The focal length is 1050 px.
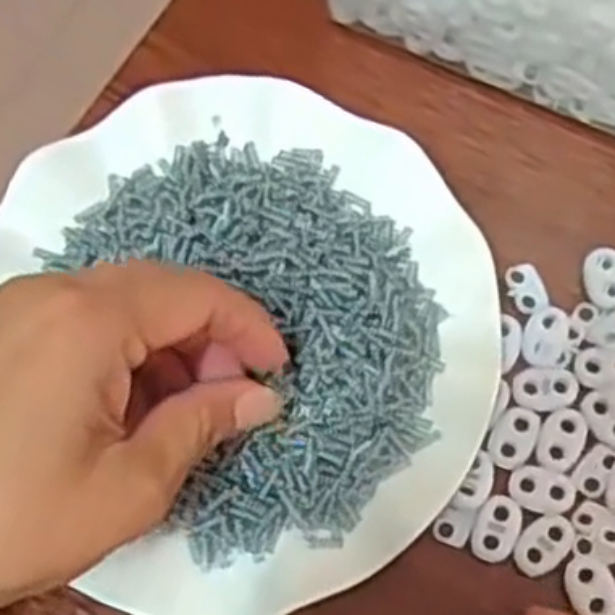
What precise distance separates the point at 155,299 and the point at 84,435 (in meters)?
0.041

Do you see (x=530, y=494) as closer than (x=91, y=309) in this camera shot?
No

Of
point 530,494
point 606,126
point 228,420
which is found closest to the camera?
point 228,420

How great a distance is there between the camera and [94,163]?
0.384 m

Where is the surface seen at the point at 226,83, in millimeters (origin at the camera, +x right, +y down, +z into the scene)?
(-29, -82, 394)

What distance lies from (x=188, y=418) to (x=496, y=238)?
150 millimetres

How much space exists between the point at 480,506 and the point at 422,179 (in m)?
0.117

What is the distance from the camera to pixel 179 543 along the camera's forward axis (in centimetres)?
34.4

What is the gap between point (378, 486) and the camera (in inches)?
13.46

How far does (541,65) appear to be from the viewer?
0.378 meters

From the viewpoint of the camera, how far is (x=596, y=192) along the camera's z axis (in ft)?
1.332

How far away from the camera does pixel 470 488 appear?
35.0cm

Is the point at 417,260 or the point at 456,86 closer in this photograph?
the point at 417,260

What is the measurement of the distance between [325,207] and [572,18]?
10.3cm

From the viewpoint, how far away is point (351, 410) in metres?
0.341

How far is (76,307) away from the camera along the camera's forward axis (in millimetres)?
274

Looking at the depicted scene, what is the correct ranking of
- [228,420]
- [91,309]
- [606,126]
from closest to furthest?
[91,309]
[228,420]
[606,126]

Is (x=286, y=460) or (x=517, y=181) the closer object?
(x=286, y=460)

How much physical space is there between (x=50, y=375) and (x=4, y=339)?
0.016 metres

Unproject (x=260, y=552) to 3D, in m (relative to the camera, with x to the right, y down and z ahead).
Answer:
(-0.015, 0.080, 0.338)

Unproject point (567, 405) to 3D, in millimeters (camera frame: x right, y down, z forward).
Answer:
(90, 34, 358)

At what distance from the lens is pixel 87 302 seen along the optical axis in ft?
0.903

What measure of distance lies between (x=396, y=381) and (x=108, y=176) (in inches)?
5.10
